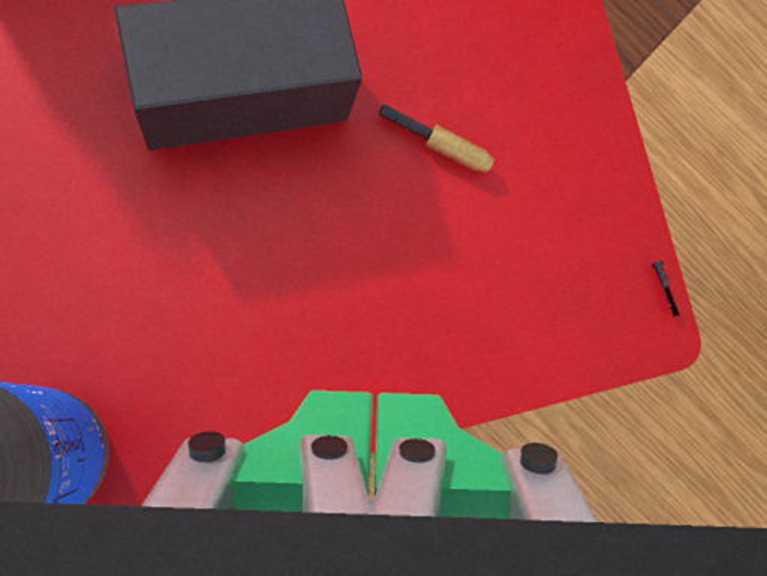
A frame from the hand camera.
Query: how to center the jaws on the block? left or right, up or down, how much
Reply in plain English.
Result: 66 mm to the left and 31 mm up, roughly.
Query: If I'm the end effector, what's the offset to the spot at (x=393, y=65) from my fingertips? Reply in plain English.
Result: 4 mm to the right, 26 mm up and 321 mm forward to get there.
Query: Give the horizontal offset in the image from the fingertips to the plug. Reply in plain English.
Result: Maybe 30 mm to the right.
